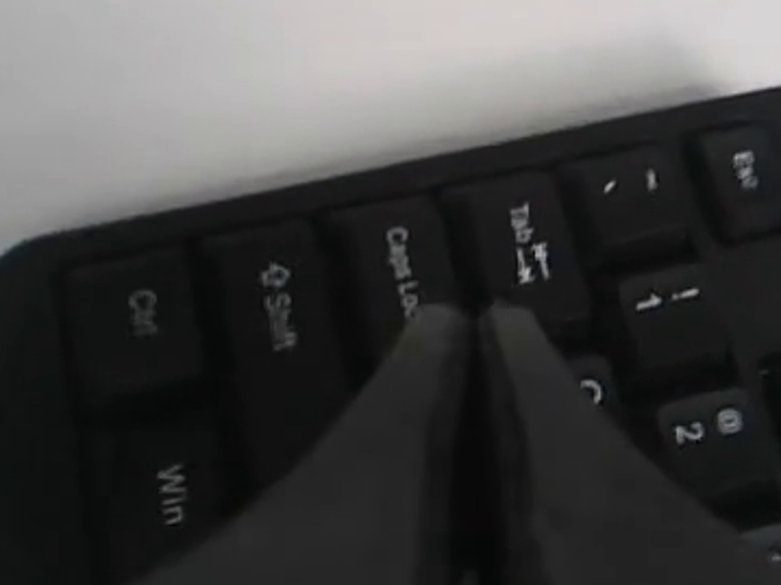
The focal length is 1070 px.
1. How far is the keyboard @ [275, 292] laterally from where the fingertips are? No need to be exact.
Approximately 3 centimetres left.
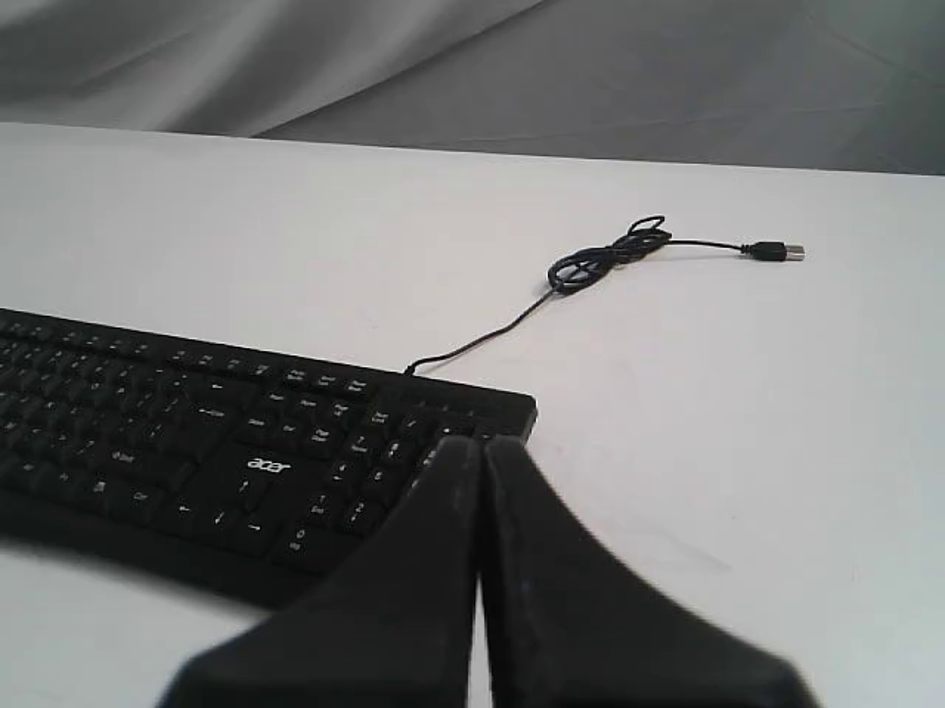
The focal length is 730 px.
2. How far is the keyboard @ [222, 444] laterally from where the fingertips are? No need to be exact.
Approximately 12 centimetres left.
